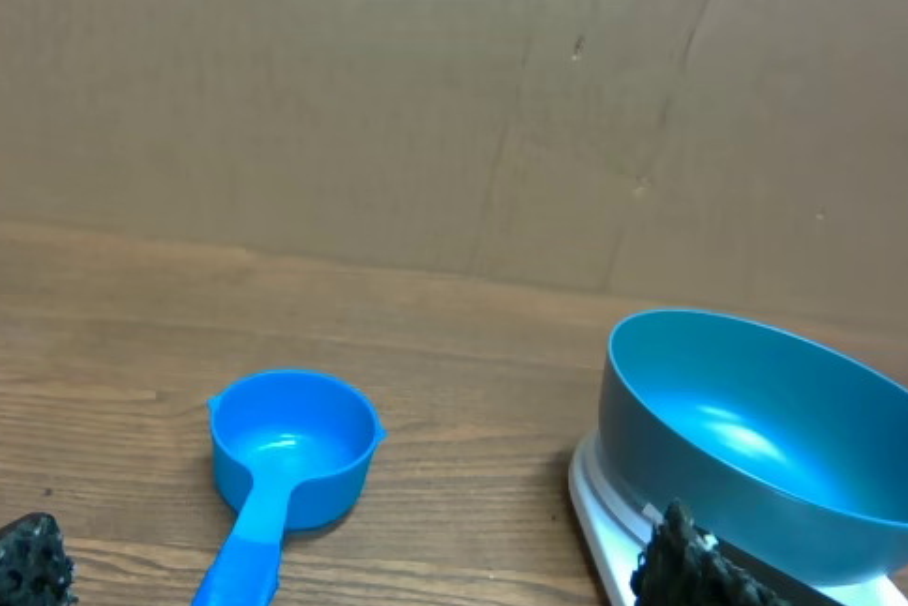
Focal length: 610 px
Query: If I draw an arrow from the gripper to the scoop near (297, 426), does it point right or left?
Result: Left.
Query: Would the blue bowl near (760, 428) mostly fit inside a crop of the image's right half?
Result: Yes.
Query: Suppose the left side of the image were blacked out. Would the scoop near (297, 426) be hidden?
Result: Yes.
